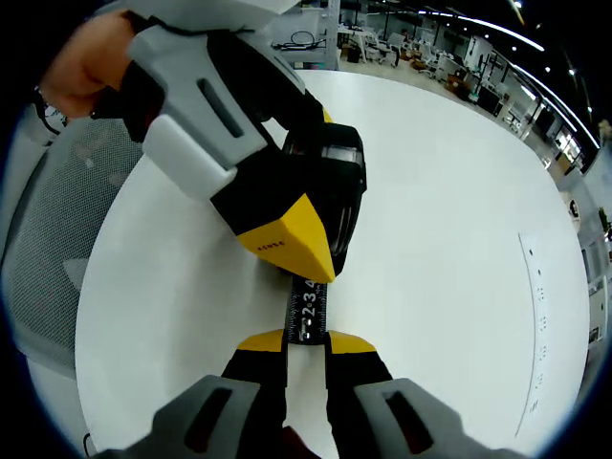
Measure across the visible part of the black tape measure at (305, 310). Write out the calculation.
Real span: about 2.3 cm
Opposite edges: (287, 309), (326, 312)
Span in pixels = sqrt((326 - 287)^2 + (312 - 309)^2) = 39 px
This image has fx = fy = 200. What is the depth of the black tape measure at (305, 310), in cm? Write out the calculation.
Distance from the camera = focal length * real span / span in pixels = 200 * 2.3 / 39 = 11.8 cm
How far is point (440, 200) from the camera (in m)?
0.181
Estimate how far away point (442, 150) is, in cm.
22.7
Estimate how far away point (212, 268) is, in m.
0.145
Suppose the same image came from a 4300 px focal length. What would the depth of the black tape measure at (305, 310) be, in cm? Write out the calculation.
Distance from the camera = focal length * real span / span in pixels = 4300 * 2.3 / 39 = 253.6 cm
